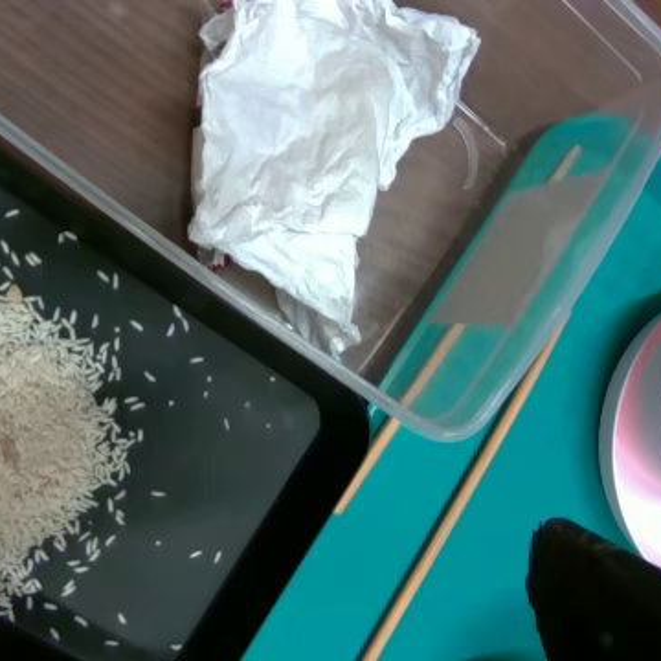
How far forward, along the gripper's axis, is the black tray @ (265, 478) from the tips of the jaws? A rough figure will do. Answer: 16cm
How far should you strafe to line up with the tissue @ (329, 83)? A rough figure will do. Answer: right 3cm
How far in front of the end effector tip, along its axis, is the tissue @ (329, 83)? A rough figure will do. Answer: 21cm
Determine the vertical component, in the gripper camera image, of the tissue @ (329, 83)'s offset from the gripper's pointing line. A rough figure will do. Answer: up 6cm
